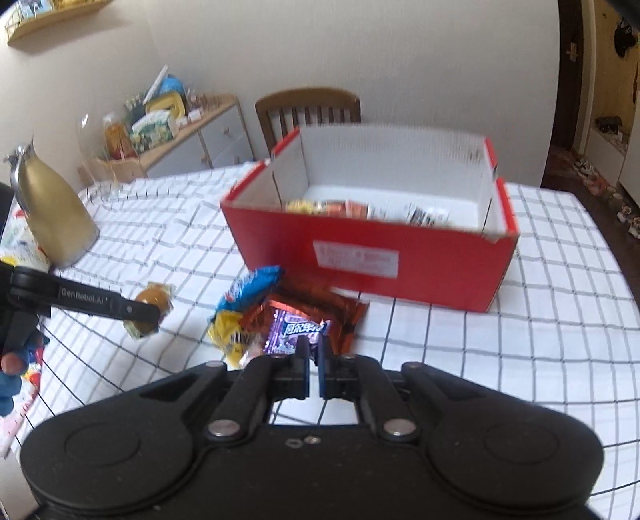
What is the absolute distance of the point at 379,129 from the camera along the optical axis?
371 millimetres

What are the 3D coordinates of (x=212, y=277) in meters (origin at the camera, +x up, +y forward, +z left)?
(-0.007, 0.374, 0.133)

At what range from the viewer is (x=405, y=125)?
0.993 meters

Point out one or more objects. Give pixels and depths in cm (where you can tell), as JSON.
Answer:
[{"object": "dark grid", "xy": [168, 223], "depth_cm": 49.1}, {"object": "pack", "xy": [156, 296], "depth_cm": 24.5}, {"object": "gold-coloured metal bottle", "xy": [55, 216]}, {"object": "small purple candy sachet", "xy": [294, 334]}]

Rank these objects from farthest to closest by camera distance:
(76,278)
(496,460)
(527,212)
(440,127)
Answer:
(440,127) → (76,278) → (527,212) → (496,460)

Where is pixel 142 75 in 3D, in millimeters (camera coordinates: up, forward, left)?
(824, 883, 715)

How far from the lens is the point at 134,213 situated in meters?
0.560

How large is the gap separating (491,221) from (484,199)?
7.3 cm

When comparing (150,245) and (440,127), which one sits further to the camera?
(440,127)

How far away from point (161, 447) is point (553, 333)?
337 millimetres

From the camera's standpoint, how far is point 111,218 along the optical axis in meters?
0.576

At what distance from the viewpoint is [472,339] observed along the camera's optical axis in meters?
0.253

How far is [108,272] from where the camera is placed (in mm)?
429

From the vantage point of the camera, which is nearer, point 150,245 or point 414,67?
point 150,245

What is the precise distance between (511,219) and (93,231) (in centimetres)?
71.7

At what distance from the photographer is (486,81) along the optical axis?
2.491 ft

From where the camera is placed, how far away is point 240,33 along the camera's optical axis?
83.5 centimetres

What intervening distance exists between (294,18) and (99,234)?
939mm
